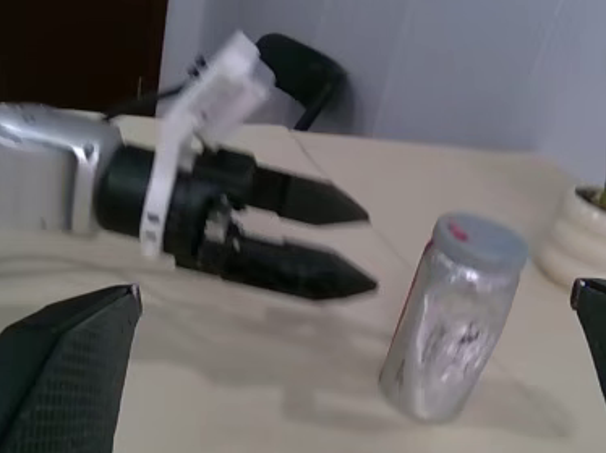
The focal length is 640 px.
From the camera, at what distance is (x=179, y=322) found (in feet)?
1.29

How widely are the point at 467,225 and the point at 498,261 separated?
3.1cm

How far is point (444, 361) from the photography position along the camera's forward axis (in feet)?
1.15

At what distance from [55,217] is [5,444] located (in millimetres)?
273

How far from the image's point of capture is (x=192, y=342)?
0.38 meters

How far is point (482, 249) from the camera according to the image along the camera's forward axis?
33.2cm

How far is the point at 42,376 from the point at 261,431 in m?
0.28

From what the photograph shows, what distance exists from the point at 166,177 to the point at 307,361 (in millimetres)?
152

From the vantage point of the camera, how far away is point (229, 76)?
0.950ft

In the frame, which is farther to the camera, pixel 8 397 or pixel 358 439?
pixel 358 439

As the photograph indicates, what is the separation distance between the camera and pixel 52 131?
30.4cm

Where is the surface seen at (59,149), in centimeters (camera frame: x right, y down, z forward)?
(-11.3, -3.6, 30.1)

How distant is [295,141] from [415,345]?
17.34 inches

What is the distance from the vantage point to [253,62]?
295mm

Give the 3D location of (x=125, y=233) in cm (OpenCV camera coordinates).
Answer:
(-9.0, 0.3, 32.6)

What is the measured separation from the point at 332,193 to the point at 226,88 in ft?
0.31

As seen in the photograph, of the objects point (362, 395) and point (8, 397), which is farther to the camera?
point (362, 395)

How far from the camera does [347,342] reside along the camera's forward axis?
1.370 ft

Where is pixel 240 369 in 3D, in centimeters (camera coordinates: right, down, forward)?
(-3.6, 8.2, 36.8)

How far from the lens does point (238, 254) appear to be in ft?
1.00
